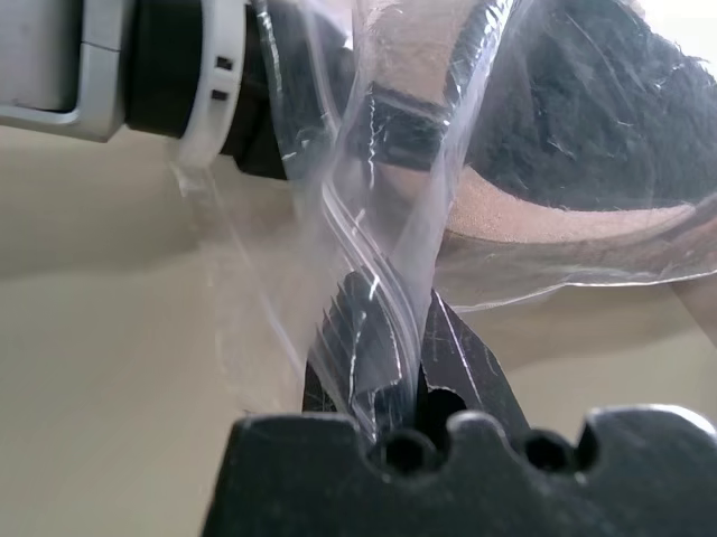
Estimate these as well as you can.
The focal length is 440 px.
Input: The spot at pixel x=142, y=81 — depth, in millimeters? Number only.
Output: 115
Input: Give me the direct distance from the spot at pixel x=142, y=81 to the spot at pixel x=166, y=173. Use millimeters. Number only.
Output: 74
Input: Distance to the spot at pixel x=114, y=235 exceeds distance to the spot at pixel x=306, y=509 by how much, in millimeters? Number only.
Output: 119
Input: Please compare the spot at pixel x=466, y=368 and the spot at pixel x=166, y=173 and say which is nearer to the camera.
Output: spot at pixel x=466, y=368
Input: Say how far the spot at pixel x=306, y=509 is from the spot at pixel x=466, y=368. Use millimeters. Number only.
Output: 34
